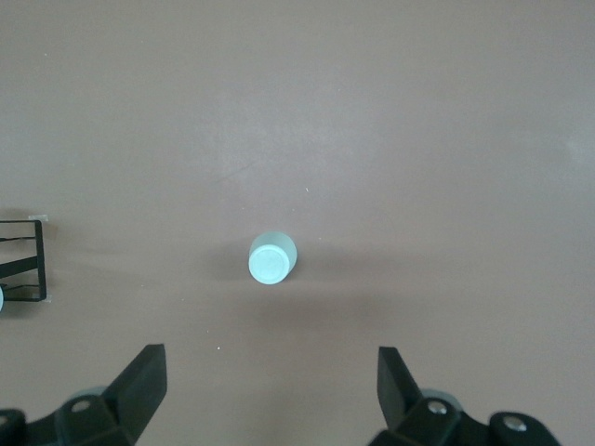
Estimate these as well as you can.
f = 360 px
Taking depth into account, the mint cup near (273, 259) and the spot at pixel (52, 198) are 37.7 cm apart.
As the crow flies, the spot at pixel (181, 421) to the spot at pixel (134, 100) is 53.4 cm.
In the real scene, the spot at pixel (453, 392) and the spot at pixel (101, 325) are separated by 60.0 cm, point to point.
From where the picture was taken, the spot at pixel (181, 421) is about 61.0 cm away.
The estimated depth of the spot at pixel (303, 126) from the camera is 55.7 cm.
